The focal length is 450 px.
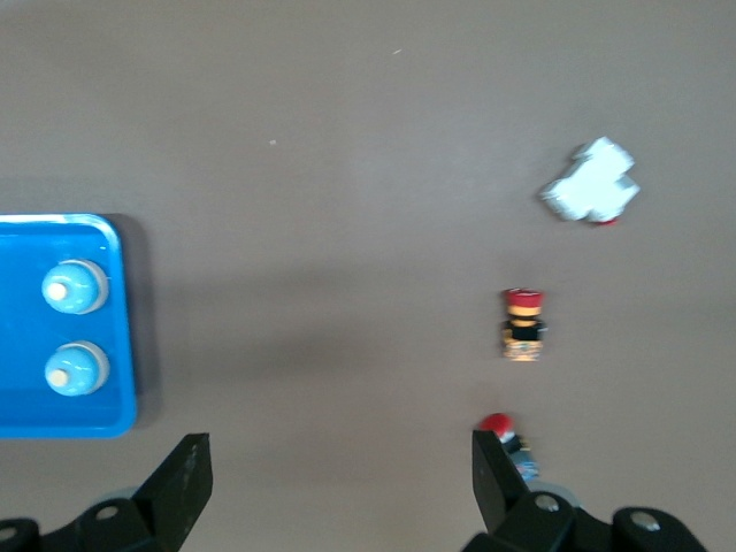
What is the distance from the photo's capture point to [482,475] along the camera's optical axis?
0.442 ft

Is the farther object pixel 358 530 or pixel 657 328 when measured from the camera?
pixel 358 530

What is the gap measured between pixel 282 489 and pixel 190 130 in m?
0.444

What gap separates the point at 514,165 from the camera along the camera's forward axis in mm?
489

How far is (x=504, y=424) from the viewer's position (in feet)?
1.659

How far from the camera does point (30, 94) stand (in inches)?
19.74

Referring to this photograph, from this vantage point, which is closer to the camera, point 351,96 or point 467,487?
point 351,96

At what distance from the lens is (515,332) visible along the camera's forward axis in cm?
48.9

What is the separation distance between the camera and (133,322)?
534 mm

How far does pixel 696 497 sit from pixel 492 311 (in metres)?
0.339

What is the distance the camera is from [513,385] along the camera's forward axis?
523 millimetres

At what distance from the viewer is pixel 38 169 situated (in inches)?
20.19

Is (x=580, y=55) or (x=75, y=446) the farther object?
(x=75, y=446)

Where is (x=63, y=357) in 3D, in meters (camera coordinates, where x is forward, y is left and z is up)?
(0.504, 0.351, -0.091)

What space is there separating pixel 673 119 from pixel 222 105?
1.616ft

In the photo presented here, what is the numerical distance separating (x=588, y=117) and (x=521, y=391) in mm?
316

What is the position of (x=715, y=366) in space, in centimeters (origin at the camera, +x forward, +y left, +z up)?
(50.9, -39.9, -10.2)

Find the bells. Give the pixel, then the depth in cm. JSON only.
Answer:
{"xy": [74, 286], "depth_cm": 49.0}
